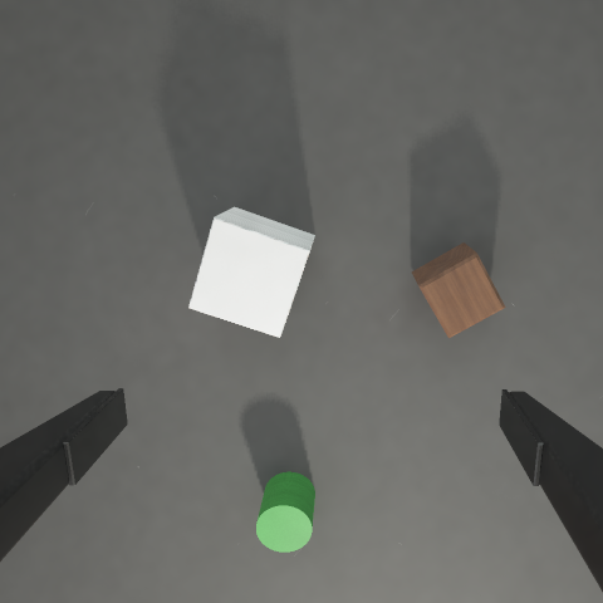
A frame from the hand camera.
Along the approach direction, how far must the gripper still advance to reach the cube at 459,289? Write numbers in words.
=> Four inches
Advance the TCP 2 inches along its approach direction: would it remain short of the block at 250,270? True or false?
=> True
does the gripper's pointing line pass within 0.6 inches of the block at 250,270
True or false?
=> False
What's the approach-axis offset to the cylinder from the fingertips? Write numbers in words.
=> Four inches
